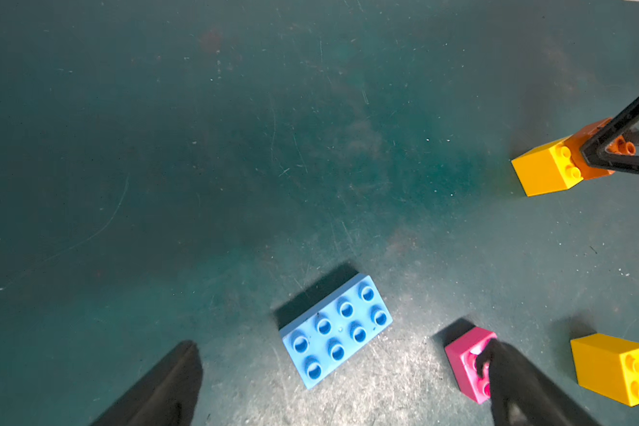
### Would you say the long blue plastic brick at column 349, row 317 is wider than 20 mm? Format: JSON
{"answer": true}

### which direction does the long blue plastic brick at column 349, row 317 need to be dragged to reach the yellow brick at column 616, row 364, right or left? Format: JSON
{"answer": "right"}

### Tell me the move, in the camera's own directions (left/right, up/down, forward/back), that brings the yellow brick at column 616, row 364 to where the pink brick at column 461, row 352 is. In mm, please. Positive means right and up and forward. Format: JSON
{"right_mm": -112, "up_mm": 14, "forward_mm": -11}

